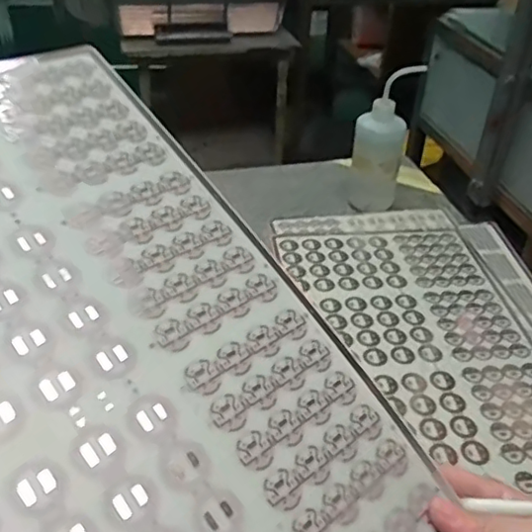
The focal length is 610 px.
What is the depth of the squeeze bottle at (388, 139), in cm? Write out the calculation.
Endpoints: (401, 68), (363, 212)
Real span ≈ 22.5 cm
Apparent span = √((401 - 363)² + (212 - 68)²) = 149 px
Depth = focal length × real span / apparent span = 610 × 22.5 / 149 = 92.1 cm
